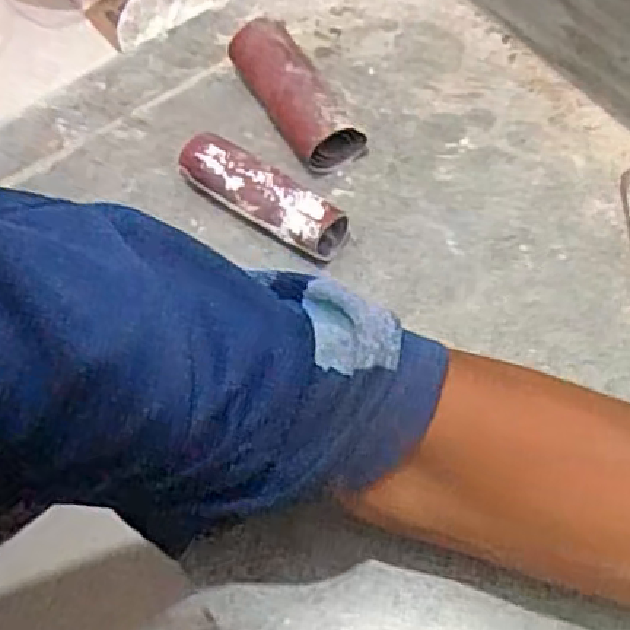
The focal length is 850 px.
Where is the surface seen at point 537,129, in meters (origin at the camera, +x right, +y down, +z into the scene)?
(0.124, -0.104, 0.466)

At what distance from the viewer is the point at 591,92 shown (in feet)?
1.537

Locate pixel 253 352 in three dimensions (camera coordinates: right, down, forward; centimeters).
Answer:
(-1.9, 1.2, 27.2)

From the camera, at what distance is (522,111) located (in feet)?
1.557

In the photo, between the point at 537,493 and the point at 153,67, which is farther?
the point at 153,67

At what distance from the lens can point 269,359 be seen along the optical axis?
0.896 feet

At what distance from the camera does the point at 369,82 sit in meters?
0.501

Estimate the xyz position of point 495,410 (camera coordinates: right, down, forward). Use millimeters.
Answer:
(60, 32, 280)

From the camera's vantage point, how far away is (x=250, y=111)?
500 millimetres

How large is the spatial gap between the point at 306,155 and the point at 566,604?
25.9 centimetres

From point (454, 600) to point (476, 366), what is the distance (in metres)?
0.110

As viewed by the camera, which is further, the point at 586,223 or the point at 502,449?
the point at 586,223

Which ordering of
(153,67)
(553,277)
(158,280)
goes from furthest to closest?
(153,67) → (553,277) → (158,280)

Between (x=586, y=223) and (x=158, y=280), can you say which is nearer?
(x=158, y=280)

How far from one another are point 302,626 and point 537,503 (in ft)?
0.403

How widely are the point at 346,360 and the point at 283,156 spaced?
21.9 cm

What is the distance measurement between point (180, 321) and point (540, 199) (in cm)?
24.5

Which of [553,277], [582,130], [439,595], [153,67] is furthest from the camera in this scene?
[153,67]

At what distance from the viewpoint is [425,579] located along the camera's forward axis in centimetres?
35.2

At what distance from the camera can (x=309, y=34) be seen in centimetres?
53.0

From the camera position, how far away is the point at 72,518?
0.653 meters

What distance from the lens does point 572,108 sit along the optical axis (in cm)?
47.0
